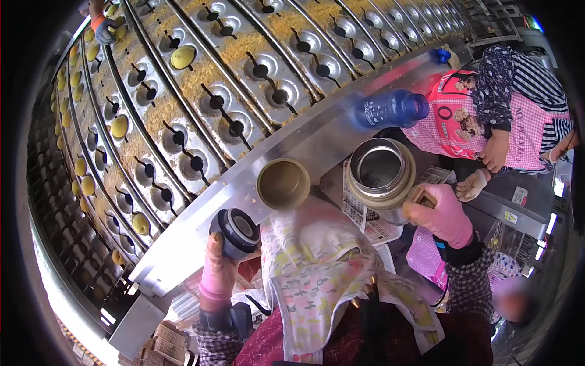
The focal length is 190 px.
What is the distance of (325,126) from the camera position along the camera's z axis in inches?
17.83

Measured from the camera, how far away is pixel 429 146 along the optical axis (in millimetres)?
704

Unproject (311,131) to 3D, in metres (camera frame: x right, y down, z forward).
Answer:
(0.026, -0.142, 0.447)

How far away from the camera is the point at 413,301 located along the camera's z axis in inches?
7.54

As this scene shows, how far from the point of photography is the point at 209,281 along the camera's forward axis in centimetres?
25.7

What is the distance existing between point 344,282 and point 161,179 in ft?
1.67

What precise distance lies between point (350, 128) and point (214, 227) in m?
0.41

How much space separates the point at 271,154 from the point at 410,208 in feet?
1.09

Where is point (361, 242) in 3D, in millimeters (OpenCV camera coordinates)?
(133, 117, 389)

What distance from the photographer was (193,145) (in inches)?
16.38

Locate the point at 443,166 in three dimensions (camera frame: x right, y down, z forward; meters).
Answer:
(1.422, -0.226, 1.468)

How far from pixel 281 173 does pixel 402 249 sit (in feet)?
5.17

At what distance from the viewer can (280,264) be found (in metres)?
0.39

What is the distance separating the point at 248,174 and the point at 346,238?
11.28 inches

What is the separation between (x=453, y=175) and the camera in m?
1.21

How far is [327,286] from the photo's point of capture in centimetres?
22.8

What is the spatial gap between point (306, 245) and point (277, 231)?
4.65 inches

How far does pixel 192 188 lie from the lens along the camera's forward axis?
17.43 inches
